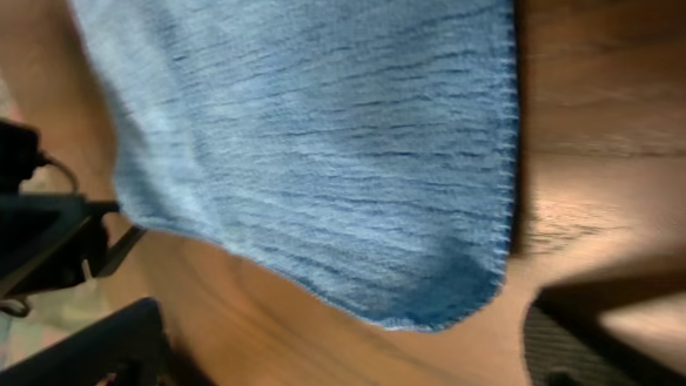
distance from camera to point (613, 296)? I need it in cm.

Its depth is about 8.0 centimetres.

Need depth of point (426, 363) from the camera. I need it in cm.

Somewhere near 13.1 centimetres.

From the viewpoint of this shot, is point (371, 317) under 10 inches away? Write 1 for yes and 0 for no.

1

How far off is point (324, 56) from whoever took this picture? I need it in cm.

Somewhere near 10.6 centimetres.

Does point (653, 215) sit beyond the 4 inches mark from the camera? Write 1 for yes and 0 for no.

0

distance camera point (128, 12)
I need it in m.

Somewhere near 0.191 metres.

